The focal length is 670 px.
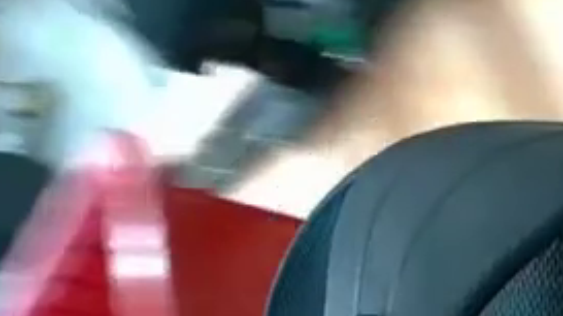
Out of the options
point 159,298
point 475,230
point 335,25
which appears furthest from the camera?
point 335,25

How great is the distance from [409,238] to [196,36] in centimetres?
42.8

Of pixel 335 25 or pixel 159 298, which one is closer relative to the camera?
pixel 159 298

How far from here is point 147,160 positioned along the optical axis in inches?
12.50

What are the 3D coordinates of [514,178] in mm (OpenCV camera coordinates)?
(31, 3, 87)

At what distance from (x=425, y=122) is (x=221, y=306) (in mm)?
235

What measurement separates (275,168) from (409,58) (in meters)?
0.17

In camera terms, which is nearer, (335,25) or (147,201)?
(147,201)

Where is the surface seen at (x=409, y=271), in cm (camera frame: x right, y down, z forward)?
(1.9, 1.6, 9.5)

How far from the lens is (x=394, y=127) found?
48.7 centimetres

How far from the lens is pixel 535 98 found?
15.39 inches

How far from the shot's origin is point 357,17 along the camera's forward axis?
527mm

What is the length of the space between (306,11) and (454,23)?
116 millimetres

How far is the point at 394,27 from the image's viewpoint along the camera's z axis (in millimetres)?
517

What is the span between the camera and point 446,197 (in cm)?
9.7

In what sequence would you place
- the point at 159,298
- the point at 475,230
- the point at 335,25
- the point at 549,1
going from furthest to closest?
the point at 335,25 → the point at 549,1 → the point at 159,298 → the point at 475,230

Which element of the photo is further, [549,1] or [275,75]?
[275,75]

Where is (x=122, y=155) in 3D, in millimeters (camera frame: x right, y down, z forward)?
(-73, 0, 323)

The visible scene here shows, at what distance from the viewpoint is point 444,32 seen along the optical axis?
47.1 cm

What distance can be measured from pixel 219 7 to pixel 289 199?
16.5 centimetres

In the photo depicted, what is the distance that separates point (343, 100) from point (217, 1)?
124 mm

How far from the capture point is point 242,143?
658mm

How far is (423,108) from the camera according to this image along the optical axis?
0.47 meters
